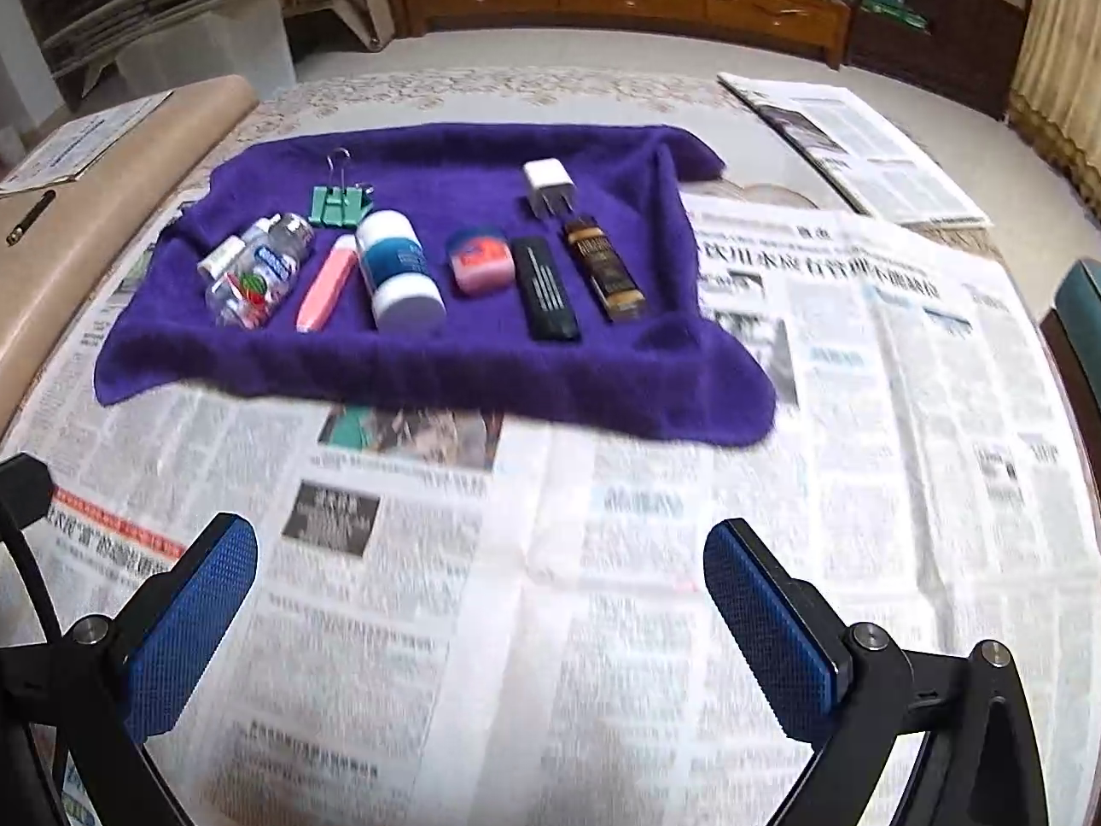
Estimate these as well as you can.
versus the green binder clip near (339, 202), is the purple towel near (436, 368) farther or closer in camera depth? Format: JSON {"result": "closer"}
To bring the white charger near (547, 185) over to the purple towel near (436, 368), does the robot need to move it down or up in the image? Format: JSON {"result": "down"}
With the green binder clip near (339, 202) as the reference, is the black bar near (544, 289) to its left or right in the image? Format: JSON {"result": "right"}
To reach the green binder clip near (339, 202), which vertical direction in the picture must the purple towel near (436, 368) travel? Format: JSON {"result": "up"}
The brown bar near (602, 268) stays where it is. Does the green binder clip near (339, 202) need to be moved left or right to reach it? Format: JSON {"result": "right"}
